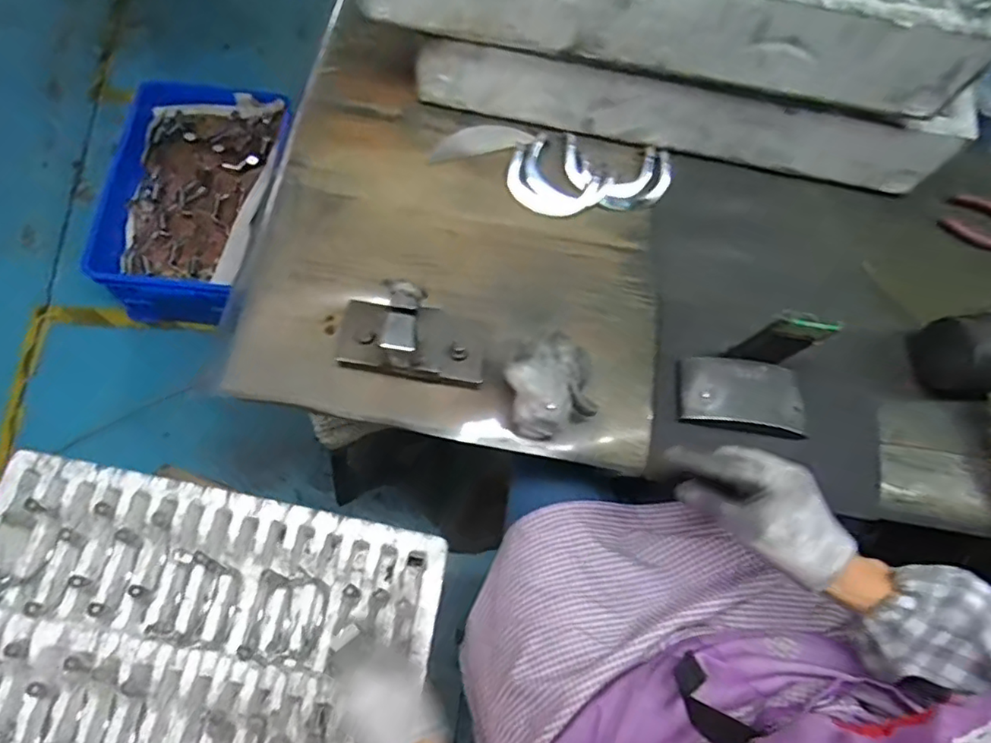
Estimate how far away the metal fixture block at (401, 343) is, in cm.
51.4
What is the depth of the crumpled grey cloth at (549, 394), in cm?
52.0
